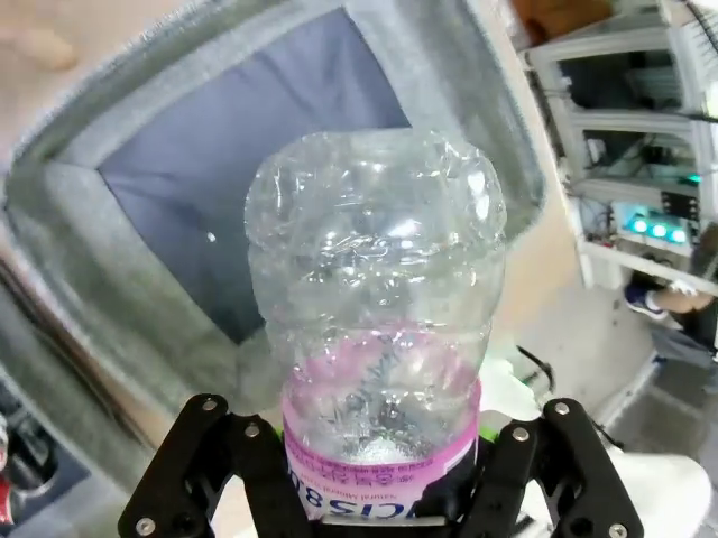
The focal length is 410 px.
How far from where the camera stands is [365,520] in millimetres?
84

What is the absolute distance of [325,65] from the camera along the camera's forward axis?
258 mm

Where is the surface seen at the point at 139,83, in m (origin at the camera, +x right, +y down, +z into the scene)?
(-0.132, -0.113, 0.197)

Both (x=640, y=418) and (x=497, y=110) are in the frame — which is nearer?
(x=497, y=110)

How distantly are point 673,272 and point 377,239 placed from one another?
160.7 centimetres

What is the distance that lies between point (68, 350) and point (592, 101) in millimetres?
1576

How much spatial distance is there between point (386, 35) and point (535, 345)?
1.795 m

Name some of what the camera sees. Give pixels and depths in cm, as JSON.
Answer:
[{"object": "pink label", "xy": [328, 472], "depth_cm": 8.7}, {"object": "bottle", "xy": [376, 281], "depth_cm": 8.6}]

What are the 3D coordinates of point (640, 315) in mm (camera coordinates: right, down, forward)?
(1756, 261, 2175)

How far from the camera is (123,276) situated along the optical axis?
0.770ft

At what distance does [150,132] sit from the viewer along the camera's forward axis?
0.223 metres

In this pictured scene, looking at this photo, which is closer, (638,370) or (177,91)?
(177,91)

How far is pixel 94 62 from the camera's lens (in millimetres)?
200

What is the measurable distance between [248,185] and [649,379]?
10.156 ft

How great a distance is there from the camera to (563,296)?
1777 mm

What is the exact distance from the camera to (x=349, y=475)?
8.5 centimetres

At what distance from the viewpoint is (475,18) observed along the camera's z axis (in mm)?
212
